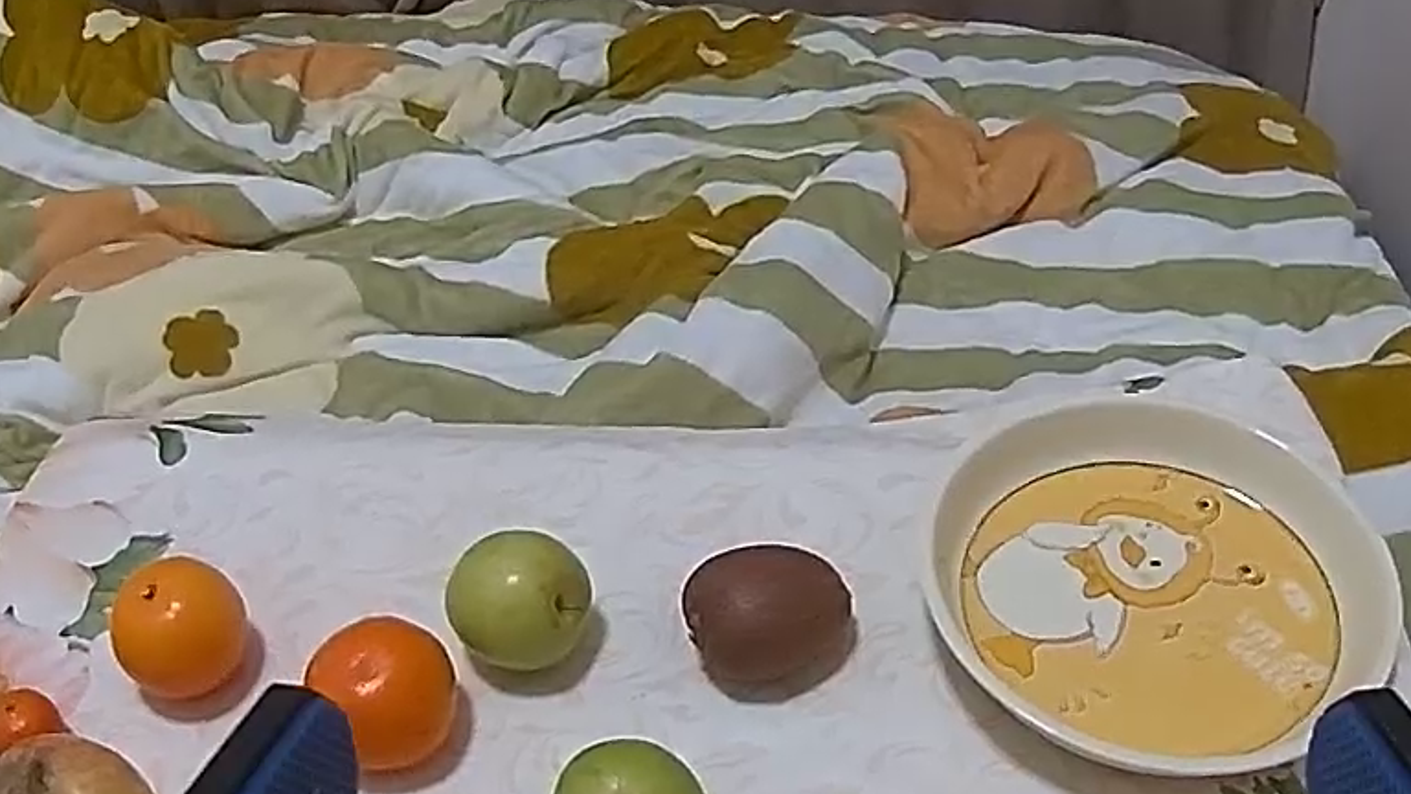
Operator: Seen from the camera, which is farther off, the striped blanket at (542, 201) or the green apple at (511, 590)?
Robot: The striped blanket sits farther back.
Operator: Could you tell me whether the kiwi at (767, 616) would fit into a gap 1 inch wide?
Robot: No
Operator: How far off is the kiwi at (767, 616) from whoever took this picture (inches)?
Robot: About 15.9 inches.
